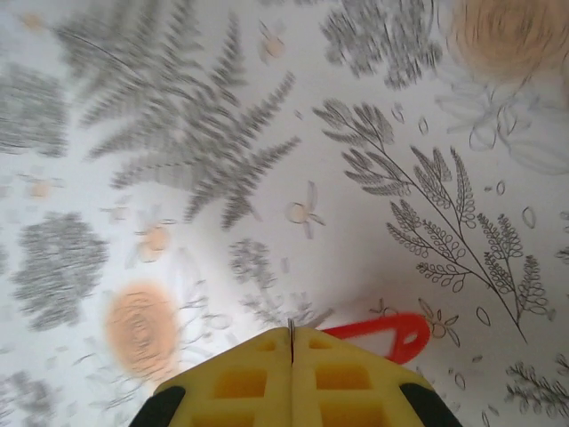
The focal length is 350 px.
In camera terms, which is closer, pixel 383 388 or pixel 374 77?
pixel 383 388

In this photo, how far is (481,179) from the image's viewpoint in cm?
12.2

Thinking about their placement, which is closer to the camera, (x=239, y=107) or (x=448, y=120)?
(x=448, y=120)

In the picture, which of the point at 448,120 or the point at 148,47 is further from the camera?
the point at 148,47

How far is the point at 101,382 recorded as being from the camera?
16.2 centimetres

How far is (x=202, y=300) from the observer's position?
15.0 cm

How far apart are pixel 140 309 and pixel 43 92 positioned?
0.133 metres

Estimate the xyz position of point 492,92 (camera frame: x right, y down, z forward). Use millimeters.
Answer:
(74, -43, 124)

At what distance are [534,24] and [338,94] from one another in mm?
72

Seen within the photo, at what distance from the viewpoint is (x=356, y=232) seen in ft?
0.437

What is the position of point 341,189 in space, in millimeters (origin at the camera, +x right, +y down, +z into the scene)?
(21, -9, 136)

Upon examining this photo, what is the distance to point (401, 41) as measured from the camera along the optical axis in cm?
13.5

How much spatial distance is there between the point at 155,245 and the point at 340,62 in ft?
0.373

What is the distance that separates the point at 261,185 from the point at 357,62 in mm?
63

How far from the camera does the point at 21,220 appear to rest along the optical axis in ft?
0.609

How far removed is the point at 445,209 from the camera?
12.5 cm

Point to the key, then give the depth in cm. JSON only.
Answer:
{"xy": [388, 335], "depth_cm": 12.6}

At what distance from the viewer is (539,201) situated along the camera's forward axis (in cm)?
11.6
